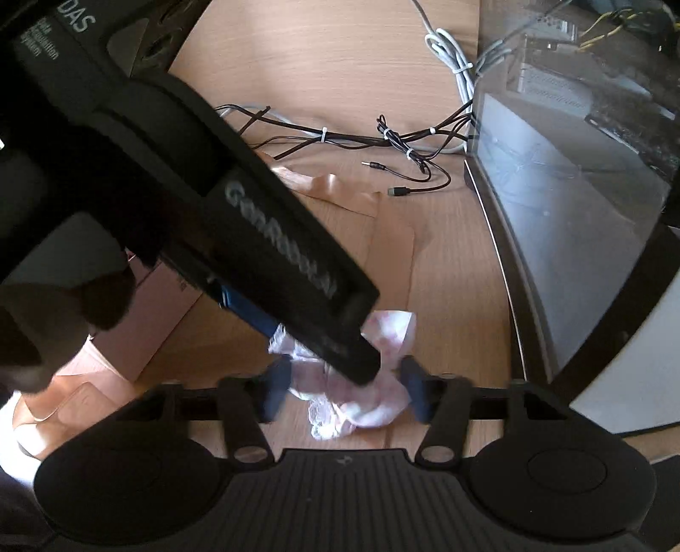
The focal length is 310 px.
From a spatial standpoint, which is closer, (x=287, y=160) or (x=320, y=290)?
(x=320, y=290)

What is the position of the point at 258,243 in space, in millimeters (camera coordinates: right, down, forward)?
(-20, -10, 70)

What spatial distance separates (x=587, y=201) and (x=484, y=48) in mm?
275

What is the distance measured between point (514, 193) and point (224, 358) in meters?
0.254

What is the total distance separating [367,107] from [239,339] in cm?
37.7

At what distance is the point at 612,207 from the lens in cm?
9.3

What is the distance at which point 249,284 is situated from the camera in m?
0.078

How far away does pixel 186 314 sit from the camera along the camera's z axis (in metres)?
0.221

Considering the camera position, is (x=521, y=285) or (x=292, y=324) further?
(x=521, y=285)

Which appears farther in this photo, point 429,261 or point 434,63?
point 434,63

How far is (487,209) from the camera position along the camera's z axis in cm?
27.9

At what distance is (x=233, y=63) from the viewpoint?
0.388 meters

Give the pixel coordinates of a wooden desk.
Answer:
[446,271]

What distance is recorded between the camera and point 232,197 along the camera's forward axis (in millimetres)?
64

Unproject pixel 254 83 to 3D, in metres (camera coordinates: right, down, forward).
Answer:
(-0.143, -0.323, 0.409)

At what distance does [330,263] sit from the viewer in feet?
0.266

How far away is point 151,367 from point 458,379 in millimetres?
196

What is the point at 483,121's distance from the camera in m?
0.310
